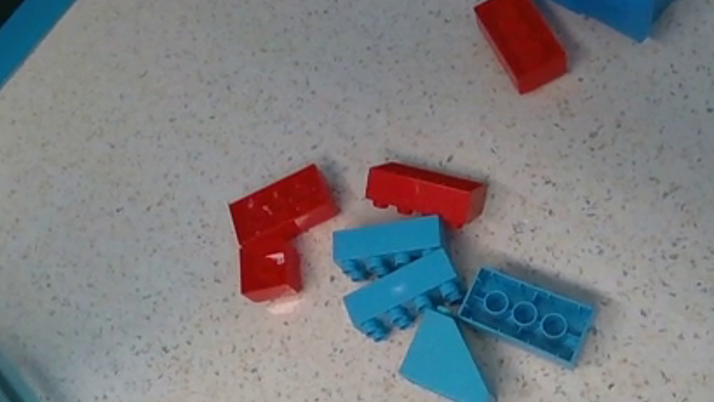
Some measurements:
> After rotating the image 360 degrees, does the red lego at (530, 53) appear to the left of the light blue brick at (371, 249)?
no
> Viewing this photo the right way up, on which side of the light blue brick at (371, 249) does the red lego at (530, 53) appear: left or right?
right
